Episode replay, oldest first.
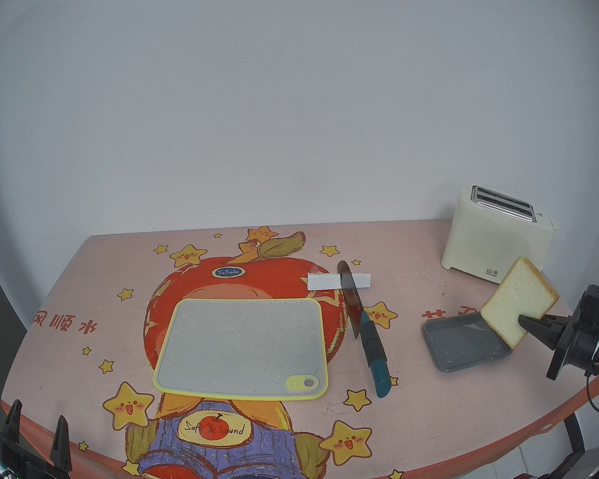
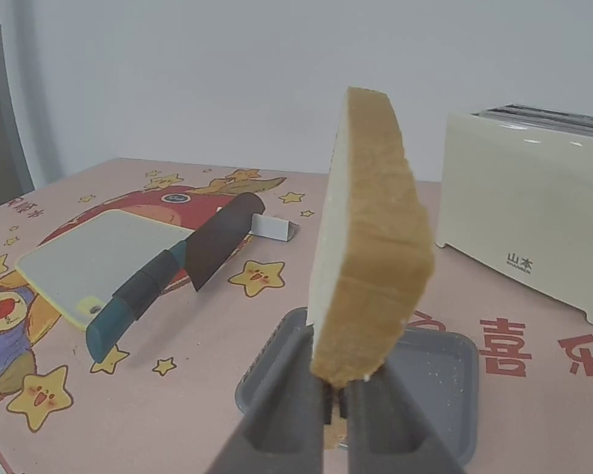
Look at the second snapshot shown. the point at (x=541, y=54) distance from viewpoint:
32.1 centimeters
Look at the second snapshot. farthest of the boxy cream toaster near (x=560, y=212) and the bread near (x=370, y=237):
the boxy cream toaster
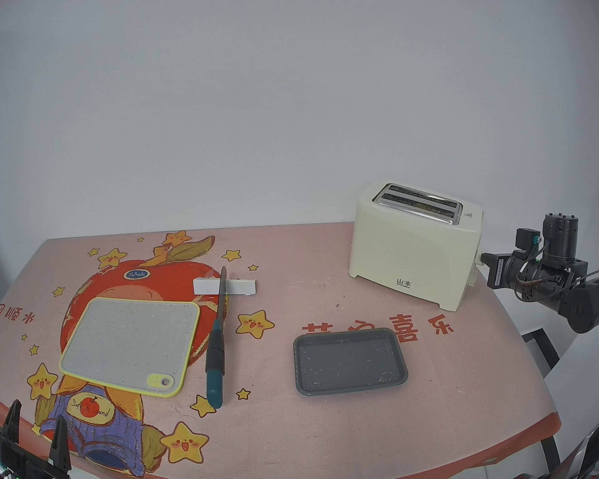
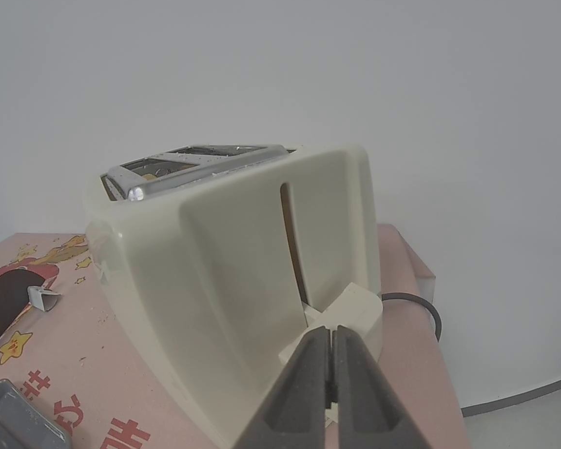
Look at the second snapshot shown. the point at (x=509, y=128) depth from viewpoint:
21.5 centimeters
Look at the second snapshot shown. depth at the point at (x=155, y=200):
55.2 centimeters
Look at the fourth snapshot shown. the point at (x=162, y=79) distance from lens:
33.9 centimeters
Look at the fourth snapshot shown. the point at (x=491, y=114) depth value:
23.8 centimeters
